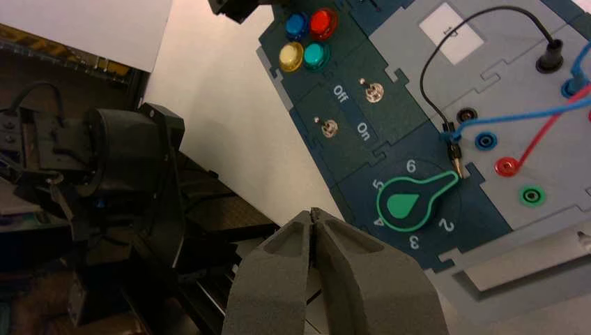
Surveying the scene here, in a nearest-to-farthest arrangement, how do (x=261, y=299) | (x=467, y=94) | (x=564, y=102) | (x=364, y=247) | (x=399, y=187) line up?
1. (x=261, y=299)
2. (x=364, y=247)
3. (x=564, y=102)
4. (x=467, y=94)
5. (x=399, y=187)

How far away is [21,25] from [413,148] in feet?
2.28

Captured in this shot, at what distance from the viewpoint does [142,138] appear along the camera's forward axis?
1.351 feet

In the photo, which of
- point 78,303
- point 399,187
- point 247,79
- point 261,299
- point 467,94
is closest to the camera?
point 261,299

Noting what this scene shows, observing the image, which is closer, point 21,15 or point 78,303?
point 78,303

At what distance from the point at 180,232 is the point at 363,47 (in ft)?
1.02

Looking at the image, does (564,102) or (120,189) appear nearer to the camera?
(564,102)

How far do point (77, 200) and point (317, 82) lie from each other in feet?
1.21

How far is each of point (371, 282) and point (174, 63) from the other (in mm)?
682

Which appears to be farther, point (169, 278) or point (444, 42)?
point (169, 278)

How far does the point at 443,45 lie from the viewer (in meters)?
0.24

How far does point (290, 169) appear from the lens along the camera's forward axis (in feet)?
1.41

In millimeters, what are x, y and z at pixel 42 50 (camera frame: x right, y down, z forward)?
(-804, -384, 952)

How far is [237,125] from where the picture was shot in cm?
50.4

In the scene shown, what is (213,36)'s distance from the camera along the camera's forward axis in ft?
1.84

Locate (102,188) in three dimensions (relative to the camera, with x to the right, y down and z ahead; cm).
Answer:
(-24.7, 2.5, 38.5)

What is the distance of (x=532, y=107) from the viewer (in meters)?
0.20

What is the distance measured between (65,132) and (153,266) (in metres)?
0.22

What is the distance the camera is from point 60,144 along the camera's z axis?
37.0cm

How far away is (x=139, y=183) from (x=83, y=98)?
86.0 centimetres

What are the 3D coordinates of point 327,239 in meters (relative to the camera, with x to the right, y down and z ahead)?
(0.013, 0.025, 0.105)

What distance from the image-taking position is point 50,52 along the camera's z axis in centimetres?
96.6

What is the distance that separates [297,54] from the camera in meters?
0.32
